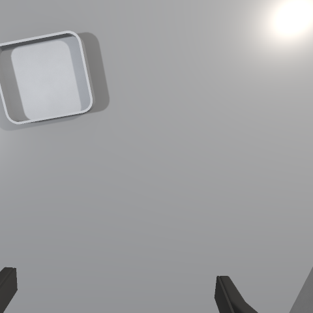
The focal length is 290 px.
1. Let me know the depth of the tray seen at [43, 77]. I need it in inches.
Maybe 13.8 in.
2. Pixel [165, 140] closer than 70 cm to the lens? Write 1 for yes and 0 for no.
1
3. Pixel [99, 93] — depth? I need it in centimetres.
Roughly 36.0 cm.
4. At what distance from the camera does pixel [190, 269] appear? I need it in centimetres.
Roughly 40.5 cm from the viewpoint.
